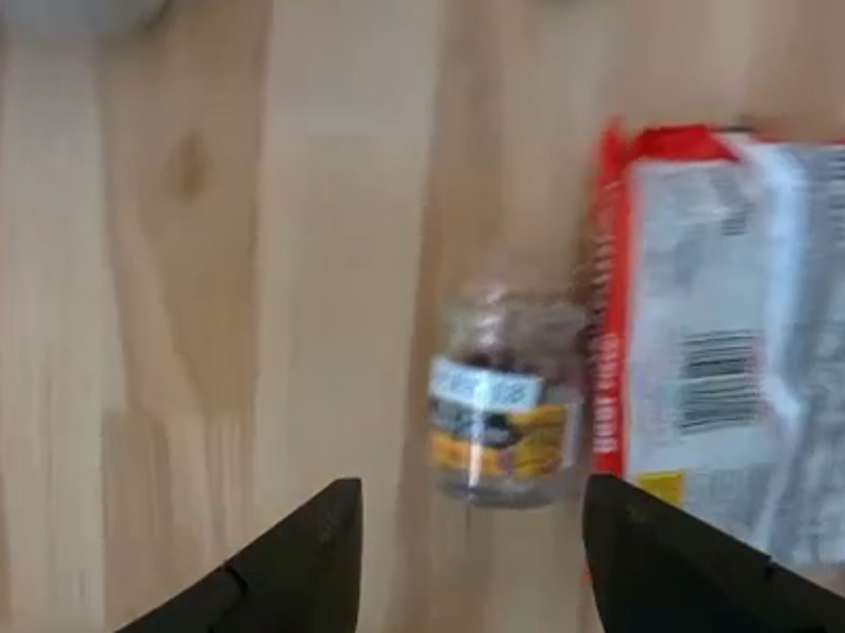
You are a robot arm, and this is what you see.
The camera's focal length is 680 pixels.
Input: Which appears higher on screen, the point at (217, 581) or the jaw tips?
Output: the jaw tips
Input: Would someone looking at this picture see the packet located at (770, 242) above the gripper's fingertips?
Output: yes
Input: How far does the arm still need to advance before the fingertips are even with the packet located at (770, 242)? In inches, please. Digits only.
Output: 3.1
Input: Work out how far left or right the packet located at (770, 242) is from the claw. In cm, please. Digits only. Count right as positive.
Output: +8.1
